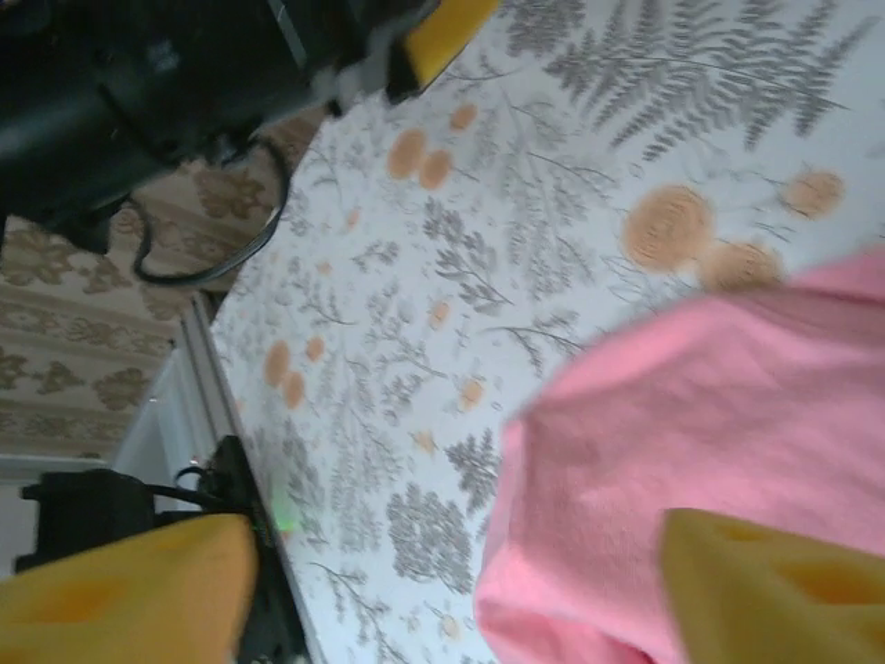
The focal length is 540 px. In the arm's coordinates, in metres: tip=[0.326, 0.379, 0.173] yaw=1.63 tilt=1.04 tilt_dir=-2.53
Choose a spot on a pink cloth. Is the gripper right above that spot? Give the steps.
Pink cloth: pixel (739, 407)
Where the gripper would land: (730, 537)
Offset right in the picture ≈ 0.014 m
Offset up in the picture ≈ 0.046 m
Picture right, in the arm's axes = (cos(yaw), sin(yaw)) = (cos(1.63), sin(1.63)) = (-0.059, 0.998)
Picture up, in the arm's axes = (-sin(yaw), cos(yaw)) = (-0.998, -0.059)
Move = offset right · picture right + offset up · picture up = 0.014 · (-0.059, 0.998) + 0.046 · (-0.998, -0.059) = (-0.047, 0.011) m
New position = tip + move = (0.326, 0.379) + (-0.047, 0.011) = (0.279, 0.390) m
Distance to move = √((-0.047)² + 0.011²) = 0.048 m
Lined up (within 0.02 m)? 0.048 ≥ 0.02, so no
